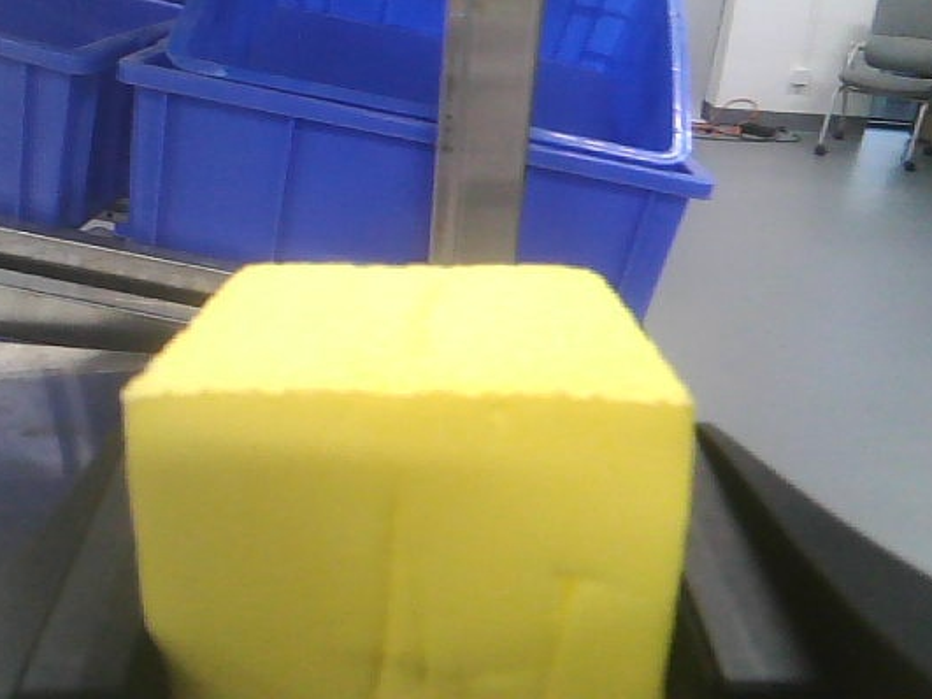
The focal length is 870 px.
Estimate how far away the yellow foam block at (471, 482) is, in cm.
7.6
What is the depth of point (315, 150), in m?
0.68
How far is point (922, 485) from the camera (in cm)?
178.9
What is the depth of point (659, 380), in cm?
7.8
